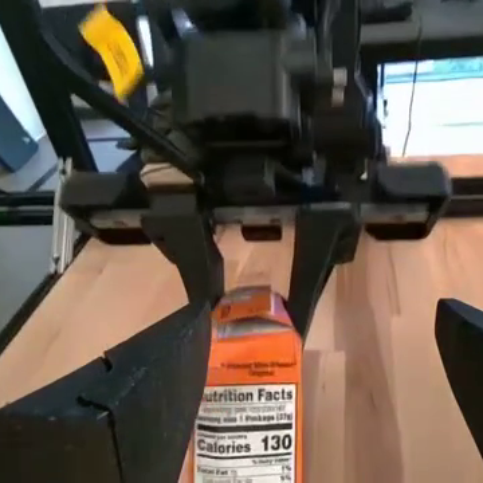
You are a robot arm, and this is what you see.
Is the orange box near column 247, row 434 found on the right side of the jaws from the camera's view? (Y/N)
N
In the direction the gripper is pointing, how far off is the orange box? Give it in cm. Roughly is fine. Digits only.
2
Need the vertical delta between the gripper's pointing axis and the orange box in end-effector coordinates. Give it in cm. Roughly is fine. Digits only. Positive means down.
+6
